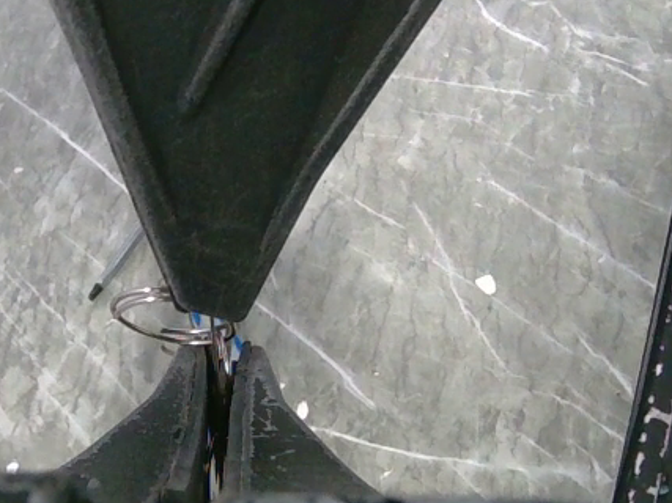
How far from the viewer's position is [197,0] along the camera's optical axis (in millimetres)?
87

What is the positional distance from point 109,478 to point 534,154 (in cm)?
33.0

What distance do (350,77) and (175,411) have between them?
5.5 cm

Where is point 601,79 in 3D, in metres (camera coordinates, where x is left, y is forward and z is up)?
(-0.142, 0.387, 0.093)

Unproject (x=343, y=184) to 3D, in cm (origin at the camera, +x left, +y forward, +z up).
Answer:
(-0.3, 36.7, 3.5)

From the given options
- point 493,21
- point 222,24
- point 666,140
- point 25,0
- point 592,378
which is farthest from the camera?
point 25,0

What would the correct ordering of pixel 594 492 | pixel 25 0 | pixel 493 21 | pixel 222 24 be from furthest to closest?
pixel 25 0, pixel 493 21, pixel 594 492, pixel 222 24

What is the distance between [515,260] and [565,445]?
9.0 cm

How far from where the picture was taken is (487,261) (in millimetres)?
341

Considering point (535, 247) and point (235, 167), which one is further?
point (535, 247)

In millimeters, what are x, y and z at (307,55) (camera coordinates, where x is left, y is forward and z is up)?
(4, 97, 27)

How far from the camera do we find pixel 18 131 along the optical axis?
15.86 inches

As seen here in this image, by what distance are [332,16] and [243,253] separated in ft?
0.121

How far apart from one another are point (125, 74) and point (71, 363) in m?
0.276

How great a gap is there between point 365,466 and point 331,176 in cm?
15.3

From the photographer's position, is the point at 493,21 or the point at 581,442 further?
the point at 493,21

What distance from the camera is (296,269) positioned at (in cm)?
34.5

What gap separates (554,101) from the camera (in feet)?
1.254

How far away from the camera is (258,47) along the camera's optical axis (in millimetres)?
93

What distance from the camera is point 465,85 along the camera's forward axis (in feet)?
1.286

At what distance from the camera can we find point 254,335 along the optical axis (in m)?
0.330

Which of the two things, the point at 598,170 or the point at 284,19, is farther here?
the point at 598,170

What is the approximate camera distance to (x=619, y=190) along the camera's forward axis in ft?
1.162
